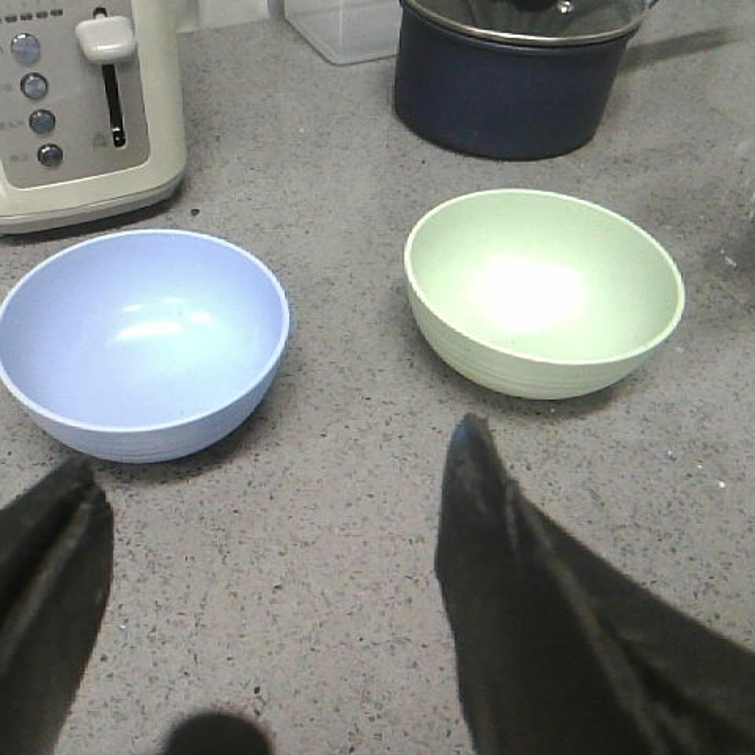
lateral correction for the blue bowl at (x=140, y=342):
Left
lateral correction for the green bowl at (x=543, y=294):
Right
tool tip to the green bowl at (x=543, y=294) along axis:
0.322 metres
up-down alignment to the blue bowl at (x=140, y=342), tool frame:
Down: 0.068 metres
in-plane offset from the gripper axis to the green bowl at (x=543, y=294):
Right: 0.148 metres, down: 0.055 metres
